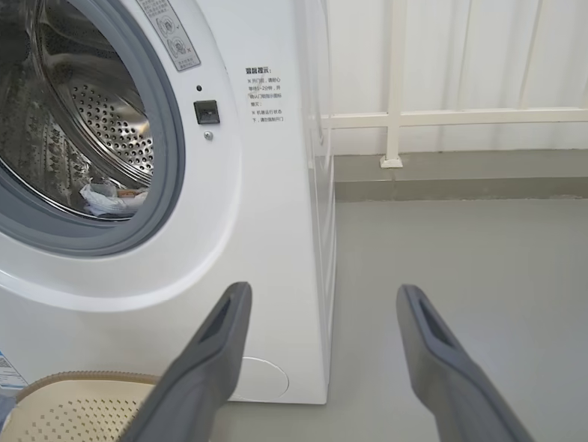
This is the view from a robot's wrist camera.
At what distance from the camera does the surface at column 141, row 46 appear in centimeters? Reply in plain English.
Maybe 33.8cm.

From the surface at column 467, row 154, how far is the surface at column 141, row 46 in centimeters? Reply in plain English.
The distance is about 109.4cm.

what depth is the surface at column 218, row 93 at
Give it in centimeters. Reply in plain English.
35.0cm, roughly.

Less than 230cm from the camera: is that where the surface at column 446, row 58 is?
yes

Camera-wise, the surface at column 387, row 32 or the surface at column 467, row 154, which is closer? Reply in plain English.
The surface at column 387, row 32 is the nearer one.

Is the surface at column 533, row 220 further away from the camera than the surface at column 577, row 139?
no

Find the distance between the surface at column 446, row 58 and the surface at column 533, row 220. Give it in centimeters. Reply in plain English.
It's about 50.5cm.

